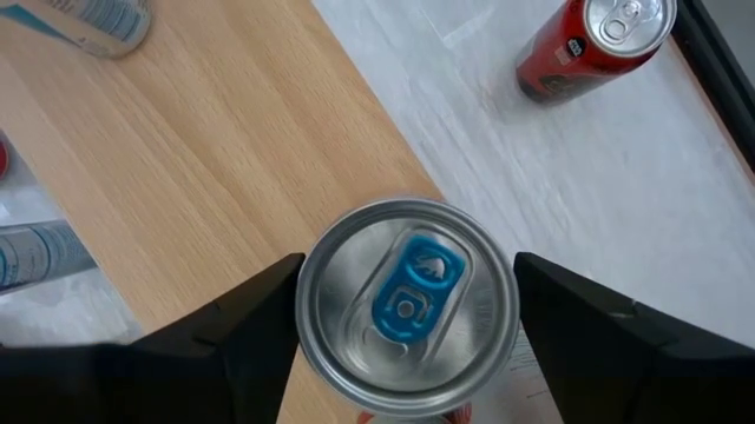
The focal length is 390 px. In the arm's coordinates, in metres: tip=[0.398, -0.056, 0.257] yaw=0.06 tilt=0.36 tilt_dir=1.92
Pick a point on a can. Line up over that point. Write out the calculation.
Can: at (406, 309)
Spot straight below the gripper: (413, 276)
Gap right in the picture ~ -0.001 m
Gap up in the picture ~ -0.004 m
Picture right, in the arm's axes = (cos(yaw), sin(yaw)) = (cos(0.06), sin(0.06)) = (0.998, 0.060)
Picture up, in the arm's axes = (-sin(yaw), cos(yaw)) = (-0.060, 0.998)
Move = gap right * picture right + gap up * picture up = -0.001 * (0.998, 0.060) + (-0.004) * (-0.060, 0.998) = (-0.001, -0.004) m
New position = tip + move = (0.398, -0.056) + (-0.001, -0.004) = (0.397, -0.060) m
Distance to move = sqrt((-0.001)**2 + (-0.004)**2) = 0.004 m
Lined up to begin with (within 0.02 m)? 0.004 < 0.02, so yes
